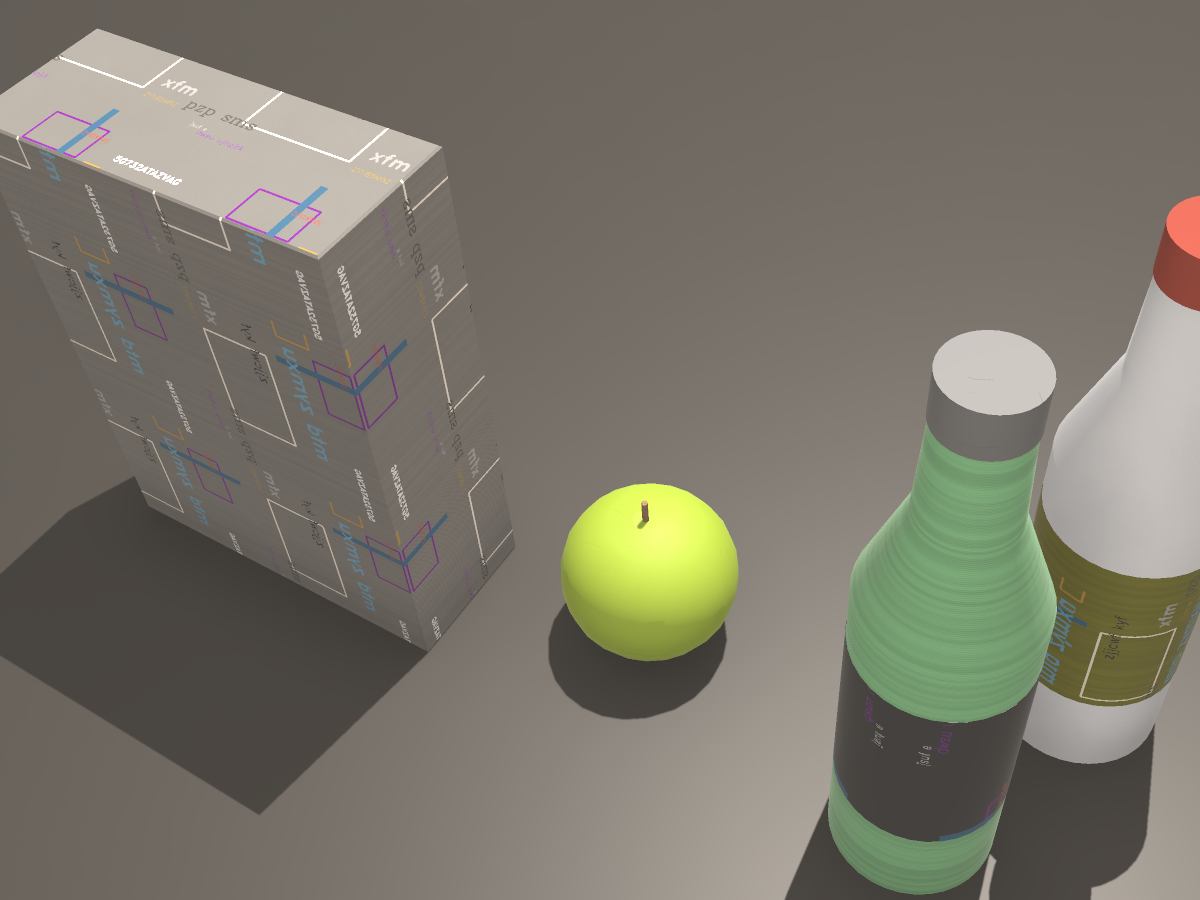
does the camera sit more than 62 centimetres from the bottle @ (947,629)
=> no
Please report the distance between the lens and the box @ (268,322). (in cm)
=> 48.0
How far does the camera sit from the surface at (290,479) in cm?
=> 55.4
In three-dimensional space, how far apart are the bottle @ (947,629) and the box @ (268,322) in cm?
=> 24.0
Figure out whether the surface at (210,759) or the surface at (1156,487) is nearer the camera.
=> surface at (1156,487)
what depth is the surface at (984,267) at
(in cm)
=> 72.7
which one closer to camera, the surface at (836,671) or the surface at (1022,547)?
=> surface at (1022,547)
